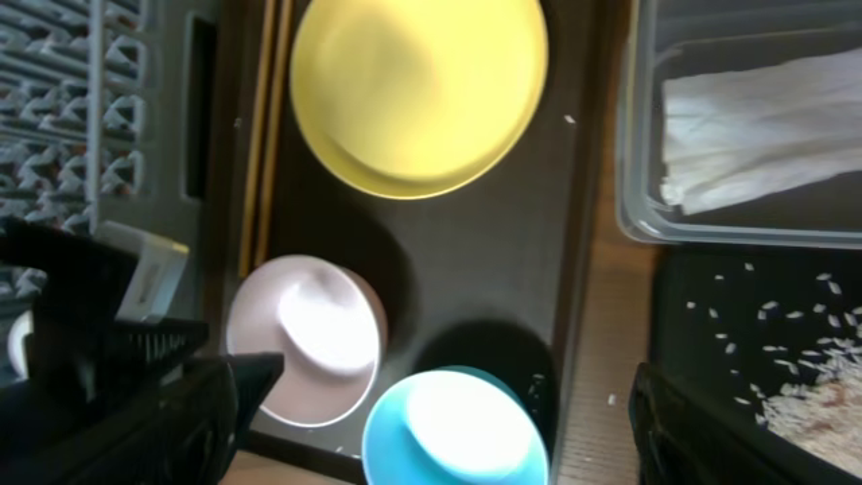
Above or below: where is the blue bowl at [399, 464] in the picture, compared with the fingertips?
In the picture, the blue bowl at [399, 464] is below the fingertips.

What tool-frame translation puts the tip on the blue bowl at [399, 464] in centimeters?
Head 2.1 centimetres to the left, 20.1 centimetres down and 14.3 centimetres forward.

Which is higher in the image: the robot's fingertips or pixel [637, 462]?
In the image, the robot's fingertips appear higher than pixel [637, 462].

